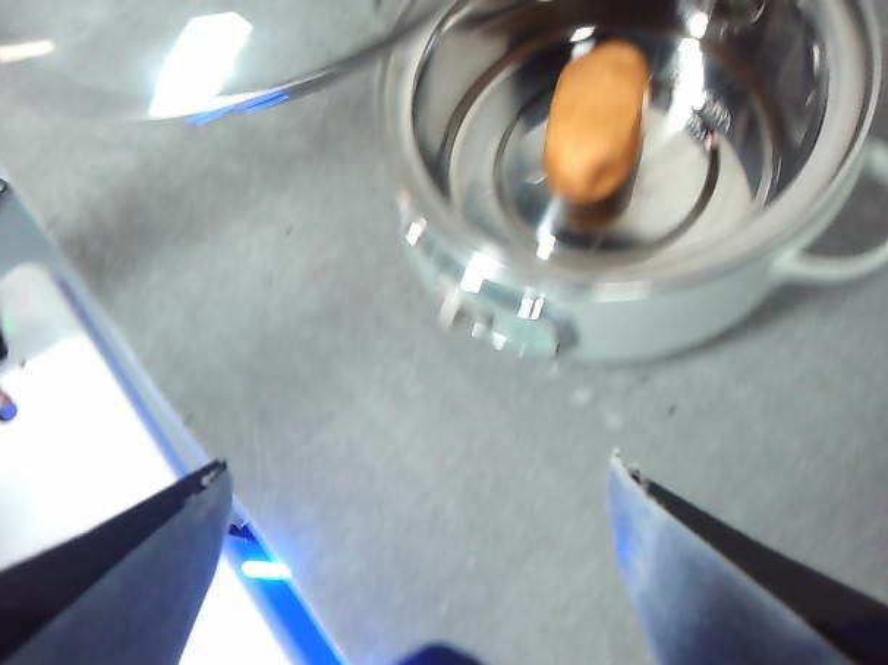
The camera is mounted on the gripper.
Q1. What is the distance that the fingertips are from the pot near <765, 87>? Round it.
A1. The gap is 34 cm.

Q2. Quick one: lateral offset from the jaws to the orange-brown potato near <597, 110>? Round it.
A2. About 9 cm to the right, I think.

Q3. camera to the orange-brown potato near <597, 110> distance pls
Round it.
A3. Somewhere near 35 cm.

